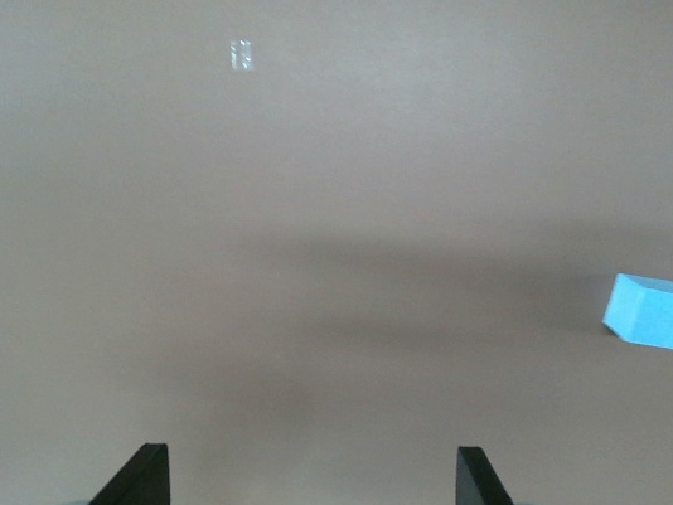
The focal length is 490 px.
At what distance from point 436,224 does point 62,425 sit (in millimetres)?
572

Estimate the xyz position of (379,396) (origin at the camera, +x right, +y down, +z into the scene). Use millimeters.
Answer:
(54, 180, 602)

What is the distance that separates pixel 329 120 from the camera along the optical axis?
533mm

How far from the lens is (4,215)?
0.60m

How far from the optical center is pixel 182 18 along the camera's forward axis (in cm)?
52.6

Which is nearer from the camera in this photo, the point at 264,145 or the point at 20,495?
the point at 264,145

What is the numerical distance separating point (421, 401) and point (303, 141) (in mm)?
342

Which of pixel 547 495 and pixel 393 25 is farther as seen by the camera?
pixel 547 495

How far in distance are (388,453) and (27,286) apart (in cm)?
50.9

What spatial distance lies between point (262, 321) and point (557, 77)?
1.387ft

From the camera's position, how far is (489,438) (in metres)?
0.60

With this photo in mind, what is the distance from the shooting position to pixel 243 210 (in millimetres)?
567

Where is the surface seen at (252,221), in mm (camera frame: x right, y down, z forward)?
(-97, -36, 569)

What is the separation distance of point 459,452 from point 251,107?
18.38 inches

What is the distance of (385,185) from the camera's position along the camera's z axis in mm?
543

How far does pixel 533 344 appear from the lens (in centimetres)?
56.6

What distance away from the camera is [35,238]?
1.980 feet

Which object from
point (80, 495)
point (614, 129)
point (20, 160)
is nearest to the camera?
point (614, 129)

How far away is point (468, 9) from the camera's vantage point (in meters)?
0.49

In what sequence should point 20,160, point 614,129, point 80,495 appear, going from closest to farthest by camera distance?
point 614,129 < point 20,160 < point 80,495

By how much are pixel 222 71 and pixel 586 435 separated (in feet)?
1.98

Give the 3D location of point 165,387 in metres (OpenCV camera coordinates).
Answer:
(-0.222, 0.176, 0.632)
